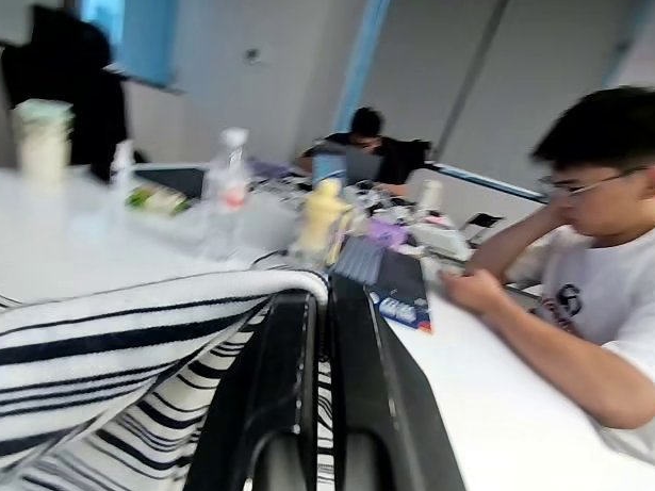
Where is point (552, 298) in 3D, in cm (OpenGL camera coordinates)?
(54.2, -12.9, -77.3)

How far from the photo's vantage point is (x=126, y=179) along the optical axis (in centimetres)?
81.0

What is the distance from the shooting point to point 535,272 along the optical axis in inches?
35.50

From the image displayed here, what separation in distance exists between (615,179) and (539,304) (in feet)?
1.18

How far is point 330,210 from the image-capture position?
23.91 inches

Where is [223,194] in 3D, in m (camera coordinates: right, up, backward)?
(-0.184, 0.089, -0.575)

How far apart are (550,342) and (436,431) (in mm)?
646

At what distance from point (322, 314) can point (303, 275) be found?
0.01 metres

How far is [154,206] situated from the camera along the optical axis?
0.74m

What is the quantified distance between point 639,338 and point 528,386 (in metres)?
0.18

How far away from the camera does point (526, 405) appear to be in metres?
0.47

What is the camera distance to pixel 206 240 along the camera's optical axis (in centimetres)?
61.3

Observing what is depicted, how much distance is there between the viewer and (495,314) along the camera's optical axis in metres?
0.67

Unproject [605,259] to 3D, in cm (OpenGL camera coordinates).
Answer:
(57.1, -2.9, -66.0)

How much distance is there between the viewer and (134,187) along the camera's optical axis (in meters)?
0.85

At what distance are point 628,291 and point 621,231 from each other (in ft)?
0.43

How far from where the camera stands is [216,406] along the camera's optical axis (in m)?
0.06

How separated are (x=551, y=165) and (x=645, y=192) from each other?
161mm
